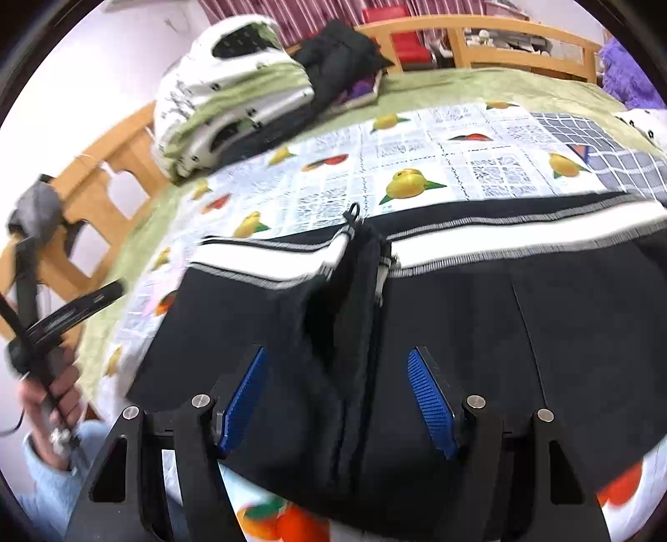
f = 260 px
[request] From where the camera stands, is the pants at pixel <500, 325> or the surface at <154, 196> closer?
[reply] The pants at pixel <500, 325> is nearer the lens.
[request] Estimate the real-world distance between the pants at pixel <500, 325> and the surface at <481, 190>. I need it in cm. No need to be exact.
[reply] Straight line: 18 cm.
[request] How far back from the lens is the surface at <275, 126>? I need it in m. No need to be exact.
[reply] It's 0.57 m away.
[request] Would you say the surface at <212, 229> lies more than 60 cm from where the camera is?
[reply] no
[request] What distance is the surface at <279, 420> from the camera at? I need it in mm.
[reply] Depth: 152 mm.
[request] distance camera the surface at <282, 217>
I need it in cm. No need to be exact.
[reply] Its depth is about 36 cm.
